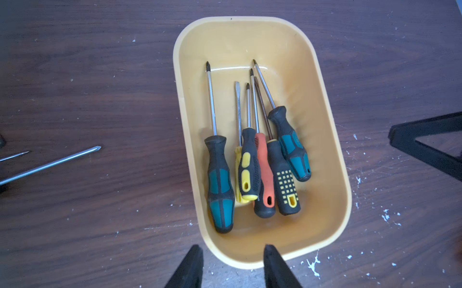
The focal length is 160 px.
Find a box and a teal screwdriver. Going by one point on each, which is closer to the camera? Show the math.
Box: pixel (227, 41), depth: about 20.9 cm
Teal screwdriver: pixel (220, 195), depth: about 18.2 cm
Compare the depths: 18.2 < 20.9
Answer: teal screwdriver
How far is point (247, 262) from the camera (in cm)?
14.7
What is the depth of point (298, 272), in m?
0.221
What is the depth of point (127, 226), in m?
0.192
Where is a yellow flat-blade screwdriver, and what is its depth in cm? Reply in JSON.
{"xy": [286, 195], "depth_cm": 19.9}
